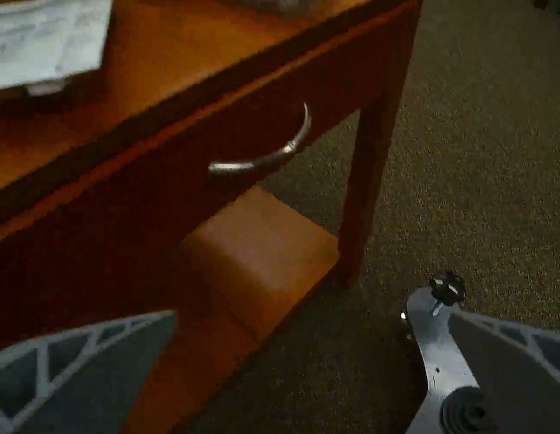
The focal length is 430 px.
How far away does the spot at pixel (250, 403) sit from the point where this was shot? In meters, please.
0.716

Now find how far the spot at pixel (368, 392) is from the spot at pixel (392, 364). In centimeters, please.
7.2

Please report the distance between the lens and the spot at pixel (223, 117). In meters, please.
0.290

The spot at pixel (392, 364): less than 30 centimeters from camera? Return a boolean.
False

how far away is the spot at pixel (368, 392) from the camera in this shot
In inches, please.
28.6

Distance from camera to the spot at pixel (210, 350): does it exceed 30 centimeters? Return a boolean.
True

